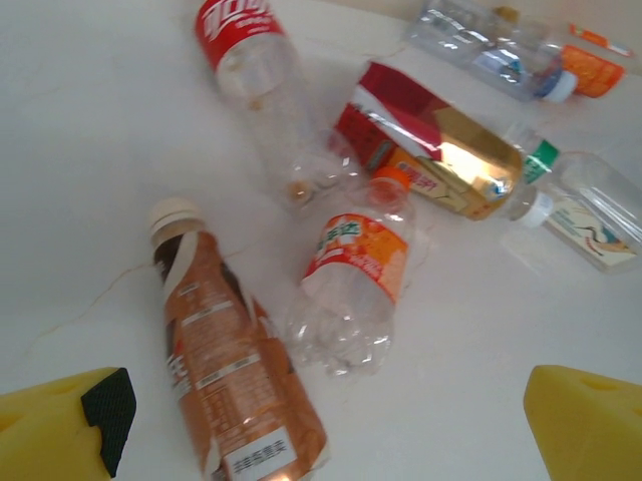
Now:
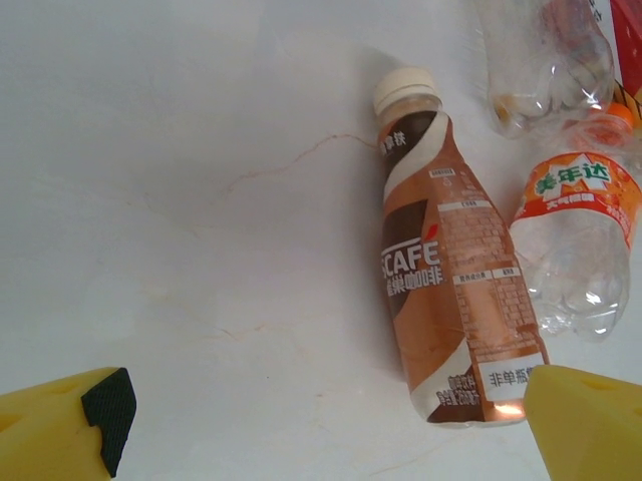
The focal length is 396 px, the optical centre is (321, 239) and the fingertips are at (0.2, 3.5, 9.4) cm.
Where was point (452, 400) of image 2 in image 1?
out of view
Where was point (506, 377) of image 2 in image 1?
[245, 462]
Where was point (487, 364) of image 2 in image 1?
[231, 454]
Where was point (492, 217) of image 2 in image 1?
[226, 317]
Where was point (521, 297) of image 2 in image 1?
[256, 382]
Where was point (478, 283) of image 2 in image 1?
[215, 382]
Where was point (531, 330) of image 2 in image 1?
[269, 409]
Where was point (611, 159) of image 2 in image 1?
[365, 216]
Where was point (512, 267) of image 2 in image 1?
[247, 356]
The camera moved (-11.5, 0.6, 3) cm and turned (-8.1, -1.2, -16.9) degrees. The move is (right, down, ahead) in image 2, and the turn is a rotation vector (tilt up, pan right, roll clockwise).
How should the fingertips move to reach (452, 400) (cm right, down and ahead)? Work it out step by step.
Same point in image 1: out of view, so can't triangulate
Depth by eye ≈ 14.7 cm
Right of the camera = (x - centre x) × depth / focal length = (452 - 321) × 14.7 / 396 = 4.9 cm
Down from the camera = (y - centre y) × depth / focal length = (400 - 239) × 14.7 / 396 = 6.0 cm
Offset = (right, down, depth) - fingertips = (4.9, 6.0, 14.7) - (0.2, 3.5, 9.4) = (4.7, 2.5, 5.3) cm
If I closed now, would that point be between the fingertips? no
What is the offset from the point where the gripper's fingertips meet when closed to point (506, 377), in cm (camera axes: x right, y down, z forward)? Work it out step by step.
Same point in image 1: (245, 462)
Lens distortion: small
Corrected for the turn = (245, 462) rotated by (8.1, 1.2, 16.9) degrees = (208, 365)
Disparity in x = 208 - 506 = -298 px
Pixels from centre = 208 - 321 = -113 px
Depth = (focal length × move right - pixels from centre × move ahead) / disparity = (396 × (-11.5) - (-113) × 3) / (-298) = (-4554 - (-339)) / (-298) = -4215 / (-298) = 14.1 cm
Right of the camera = (x - centre x) × depth / focal length = (506 - 321) × 14.1 / 396 = 6.6 cm
Down from the camera = (y - centre y) × depth / focal length = (377 - 239) × 14.1 / 396 = 4.9 cm
Offset = (right, down, depth) - fingertips = (6.6, 4.9, 14.1) - (0.2, 3.5, 9.4) = (6.4, 1.4, 4.7) cm
If I closed now, would that point be between the fingertips? no
